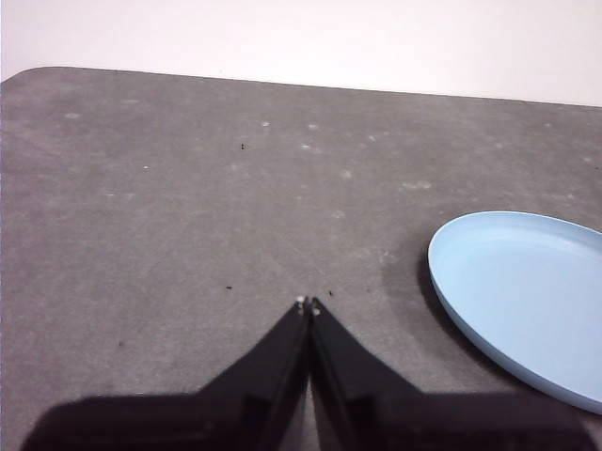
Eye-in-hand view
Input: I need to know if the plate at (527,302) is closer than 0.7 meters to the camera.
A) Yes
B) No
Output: A) Yes
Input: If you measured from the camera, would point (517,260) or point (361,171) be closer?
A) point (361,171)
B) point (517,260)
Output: B) point (517,260)
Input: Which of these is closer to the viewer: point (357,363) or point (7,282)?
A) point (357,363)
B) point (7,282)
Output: A) point (357,363)
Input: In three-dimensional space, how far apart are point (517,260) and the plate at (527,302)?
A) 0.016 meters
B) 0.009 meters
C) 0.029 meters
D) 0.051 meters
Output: D) 0.051 meters
